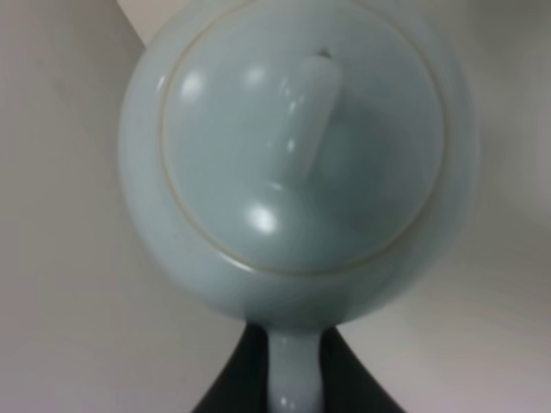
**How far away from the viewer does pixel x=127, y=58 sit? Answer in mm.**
Approx. 299 mm.

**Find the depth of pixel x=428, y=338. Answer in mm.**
Approx. 247 mm.

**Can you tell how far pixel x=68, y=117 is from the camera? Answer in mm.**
Approx. 276 mm.

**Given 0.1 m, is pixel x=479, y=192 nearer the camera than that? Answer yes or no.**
No.

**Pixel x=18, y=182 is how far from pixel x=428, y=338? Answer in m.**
Approx. 0.210 m.

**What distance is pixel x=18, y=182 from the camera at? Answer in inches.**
Approx. 10.1 in.

